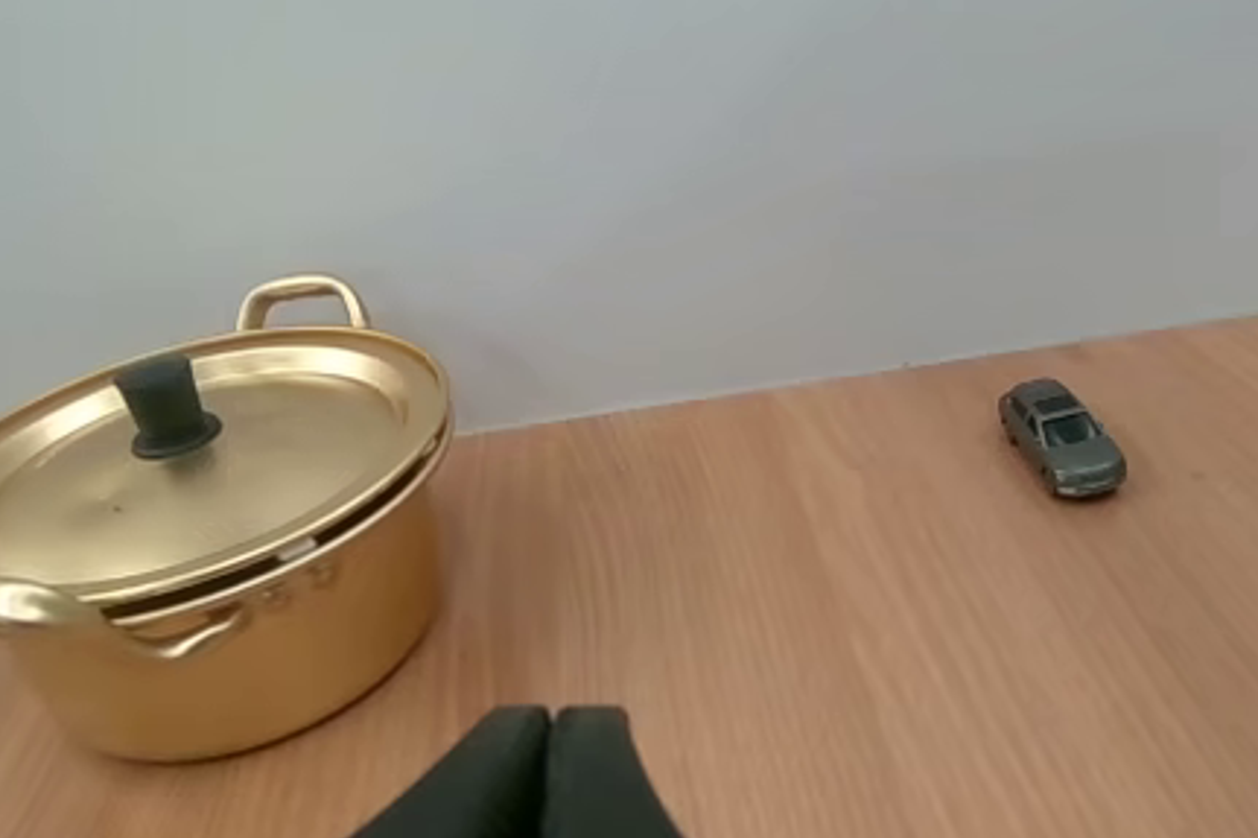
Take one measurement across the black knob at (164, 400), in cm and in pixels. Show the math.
Actual size ≈ 3.0 cm
Endpoints: (151, 360), (182, 454)
Size in pixels = √((182 - 151)² + (454 - 360)²) = 99 px
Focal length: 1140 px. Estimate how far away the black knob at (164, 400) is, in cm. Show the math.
Distance = focal length × actual size / size in pixels = 1140 × 3.0 / 99 = 34.5 cm
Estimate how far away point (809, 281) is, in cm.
48.5
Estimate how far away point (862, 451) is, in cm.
44.9
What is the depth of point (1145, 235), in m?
0.486
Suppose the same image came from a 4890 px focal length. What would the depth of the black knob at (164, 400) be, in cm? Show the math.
Distance = focal length × actual size / size in pixels = 4890 × 3.0 / 99 = 148.2 cm
